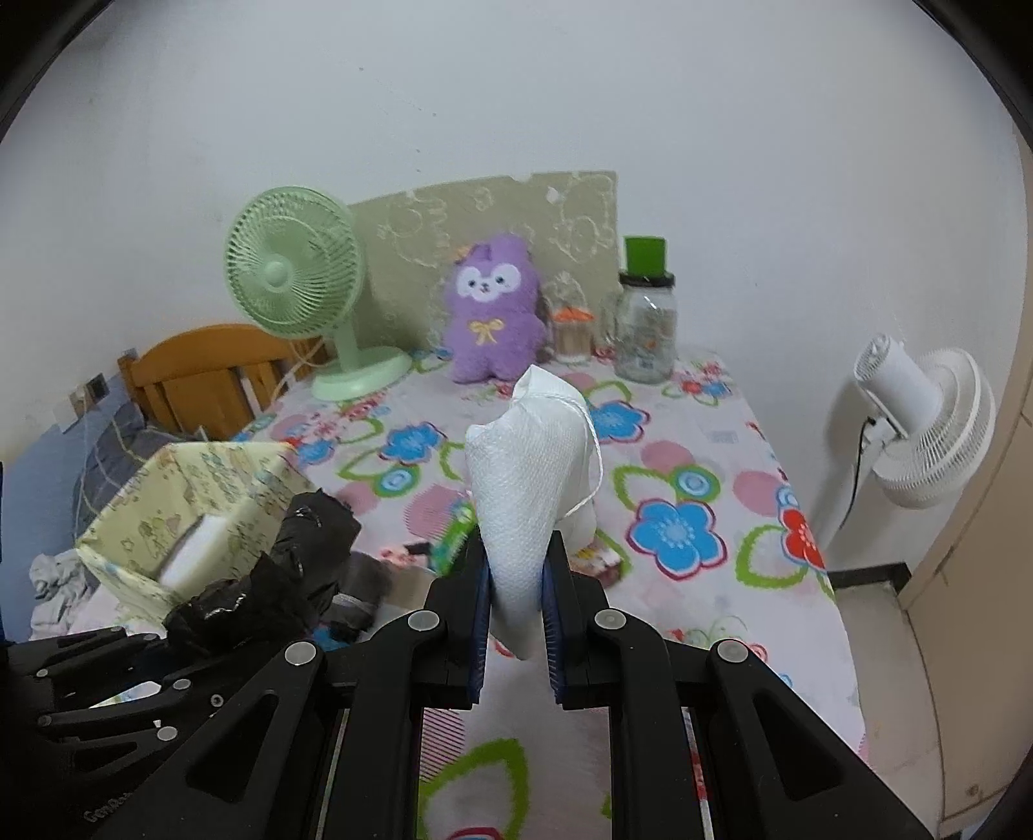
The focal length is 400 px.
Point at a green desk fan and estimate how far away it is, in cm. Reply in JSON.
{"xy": [296, 267], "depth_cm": 39.9}
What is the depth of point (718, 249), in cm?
49.6
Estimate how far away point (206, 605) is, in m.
0.10
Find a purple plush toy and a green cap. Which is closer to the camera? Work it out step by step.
Purple plush toy: at (496, 333), depth ≈ 50.6 cm
Green cap: at (647, 252), depth ≈ 41.0 cm
Depths: 41.0 < 50.6
Closer to the camera: green cap
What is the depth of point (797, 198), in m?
0.41
